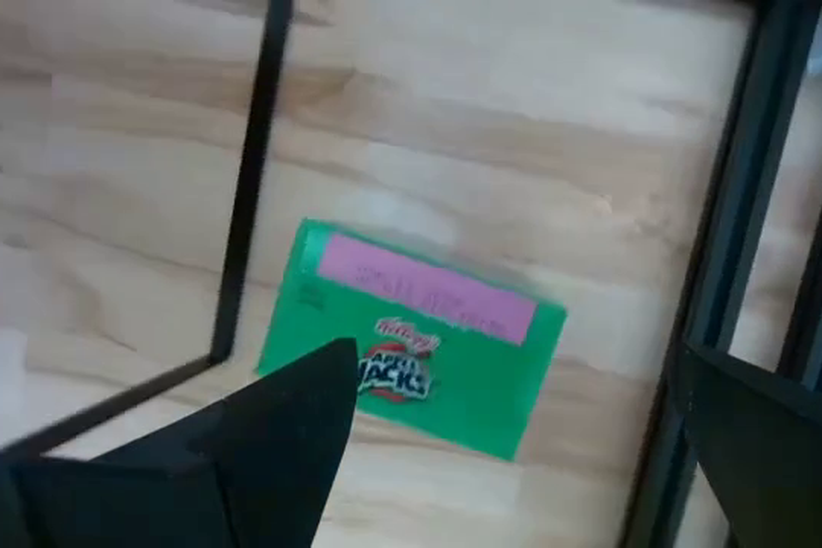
How far forward, along the gripper's axis, is the black table frame rail seen at x=746, y=165 from the tips of the jaws? Answer in mm.
126 millimetres
Which way, and how far, should the hand shift sideways to be centered on the black table frame rail seen at x=746, y=165? Answer in mm.
Right: 113 millimetres
Is moving up or moving down in the wrist cam view what aims the gripper at the black table frame rail seen at x=746, y=165?
Up
